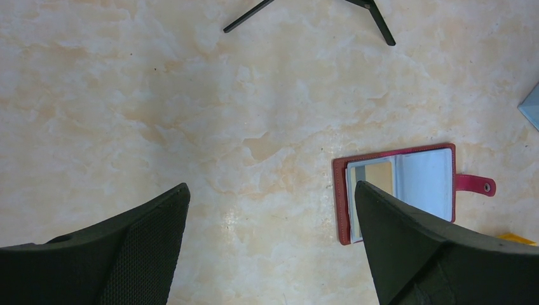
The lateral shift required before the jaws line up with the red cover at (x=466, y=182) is 9.6 inches right.
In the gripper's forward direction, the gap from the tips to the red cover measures 4.4 inches.
